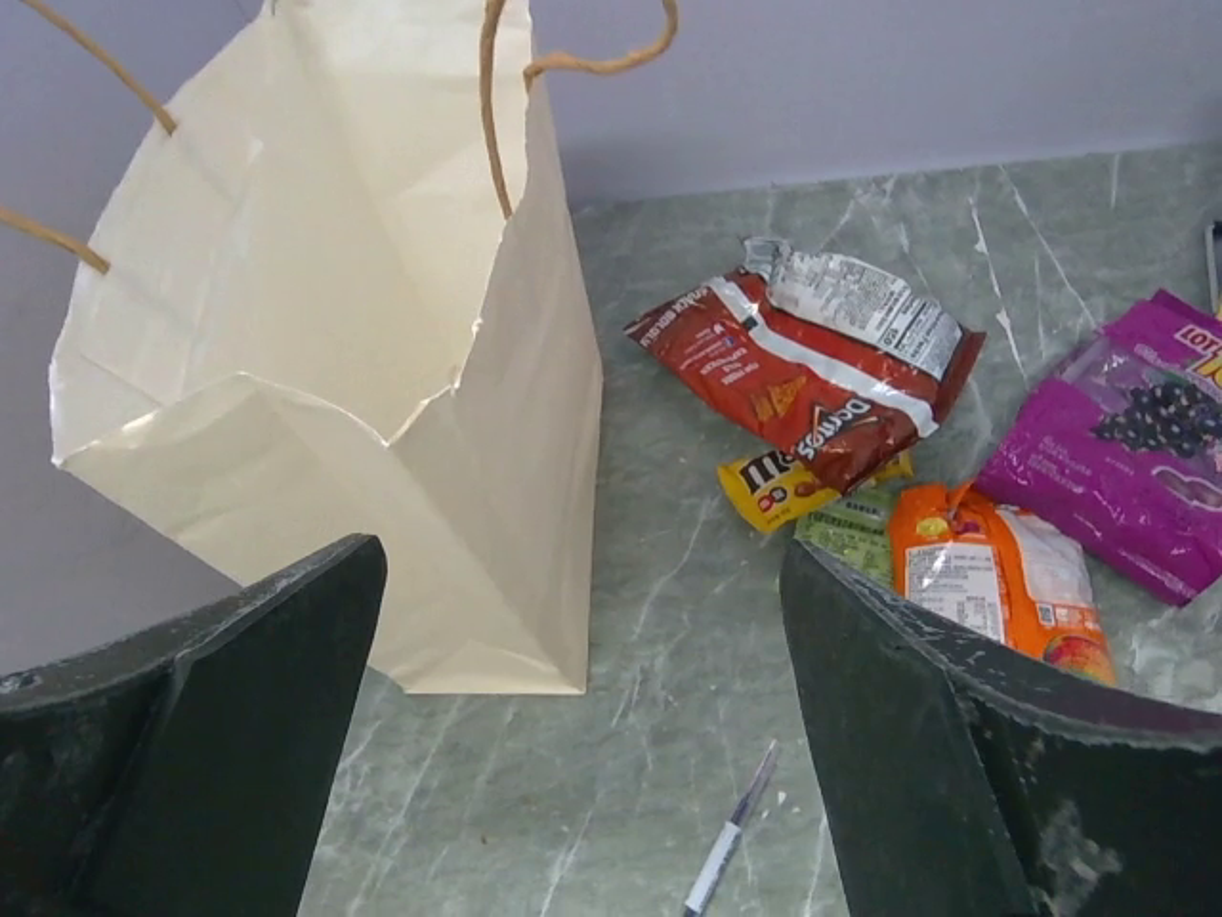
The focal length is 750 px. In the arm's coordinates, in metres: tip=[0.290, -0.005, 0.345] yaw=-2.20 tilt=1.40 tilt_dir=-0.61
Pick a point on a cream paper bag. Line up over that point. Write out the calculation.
Cream paper bag: pixel (316, 348)
Going straight down, the gripper lands at: (691, 783)
Offset right in the image ~ -0.185 m
Offset up in the image ~ 0.196 m
Image right, in the arm's axes = (cos(yaw), sin(yaw)) = (cos(-2.20), sin(-2.20)) = (-0.589, -0.808)
Image up, in the arm's axes = (-sin(yaw), cos(yaw)) = (0.808, -0.589)
Move = offset right * image right + offset up * image up = -0.185 * (-0.589, -0.808) + 0.196 * (0.808, -0.589) = (0.267, 0.034) m
Target = tip + move = (0.290, -0.005) + (0.267, 0.034) = (0.557, 0.029) m
Distance to move = sqrt(0.267**2 + 0.034**2) = 0.269 m
Lined up to begin with (within 0.02 m)? 0.269 >= 0.02, so no
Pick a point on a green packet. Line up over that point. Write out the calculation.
Green packet: pixel (850, 526)
Going straight down, the gripper lands at: (691, 783)
Offset right in the image ~ 0.112 m
Offset up in the image ~ 0.154 m
Image right, in the arm's axes = (cos(yaw), sin(yaw)) = (cos(-2.20), sin(-2.20)) = (-0.589, -0.808)
Image up, in the arm's axes = (-sin(yaw), cos(yaw)) = (0.808, -0.589)
Move = offset right * image right + offset up * image up = 0.112 * (-0.589, -0.808) + 0.154 * (0.808, -0.589) = (0.058, -0.181) m
Target = tip + move = (0.290, -0.005) + (0.058, -0.181) = (0.348, -0.186) m
Distance to move = sqrt(0.058**2 + (-0.181)**2) = 0.190 m
Lined up to begin with (within 0.02 m)? 0.190 >= 0.02, so no
